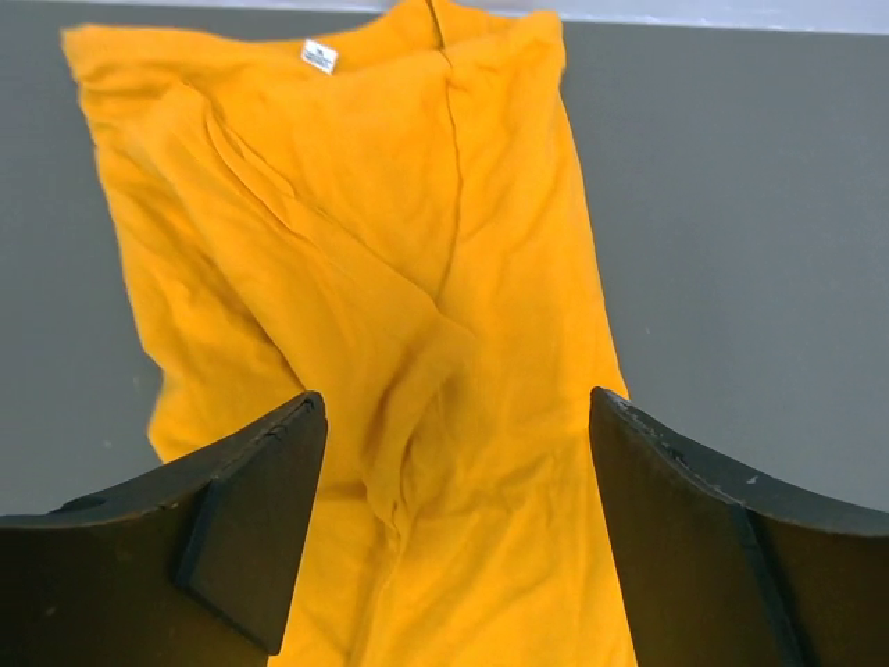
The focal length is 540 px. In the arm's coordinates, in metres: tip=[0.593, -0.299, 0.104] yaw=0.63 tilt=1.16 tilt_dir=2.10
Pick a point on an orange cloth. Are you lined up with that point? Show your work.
Orange cloth: pixel (363, 235)
Going straight down, the gripper lands at: (423, 427)
Gap right in the picture ≈ -0.026 m
Gap up in the picture ≈ 0.075 m
Picture right, in the arm's axes = (cos(yaw), sin(yaw)) = (cos(0.63), sin(0.63)) = (0.808, 0.589)
Picture up, in the arm's axes = (-sin(yaw), cos(yaw)) = (-0.589, 0.808)
Move = gap right × picture right + gap up × picture up = -0.026 × (0.808, 0.589) + 0.075 × (-0.589, 0.808) = (-0.065, 0.045) m
Target = tip + move = (0.593, -0.299) + (-0.065, 0.045) = (0.528, -0.254) m
Distance to move = √((-0.065)² + 0.045²) = 0.079 m
Lined up (within 0.02 m)? 0.079 ≥ 0.02, so no
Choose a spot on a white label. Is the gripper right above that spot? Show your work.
White label: pixel (320, 56)
Going straight down, the gripper lands at: (423, 427)
Gap right in the picture ≈ -0.048 m
Gap up in the picture ≈ 0.156 m
Picture right, in the arm's axes = (cos(yaw), sin(yaw)) = (cos(0.63), sin(0.63)) = (0.808, 0.589)
Picture up, in the arm's axes = (-sin(yaw), cos(yaw)) = (-0.589, 0.808)
Move = gap right × picture right + gap up × picture up = -0.048 × (0.808, 0.589) + 0.156 × (-0.589, 0.808) = (-0.131, 0.098) m
Target = tip + move = (0.593, -0.299) + (-0.131, 0.098) = (0.462, -0.201) m
Distance to move = √((-0.131)² + 0.098²) = 0.164 m
Lined up (within 0.02 m)? 0.164 ≥ 0.02, so no
